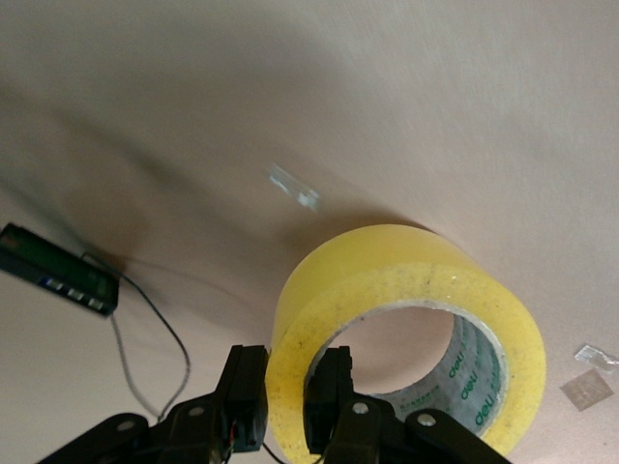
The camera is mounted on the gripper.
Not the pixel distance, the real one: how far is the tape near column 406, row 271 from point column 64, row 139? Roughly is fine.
16 cm

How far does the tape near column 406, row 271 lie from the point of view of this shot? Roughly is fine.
12 cm

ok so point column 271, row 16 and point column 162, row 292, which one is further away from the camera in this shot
point column 162, row 292

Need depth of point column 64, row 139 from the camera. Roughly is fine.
17 cm

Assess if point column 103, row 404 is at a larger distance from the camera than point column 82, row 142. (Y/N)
Y

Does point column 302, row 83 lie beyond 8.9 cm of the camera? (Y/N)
Y

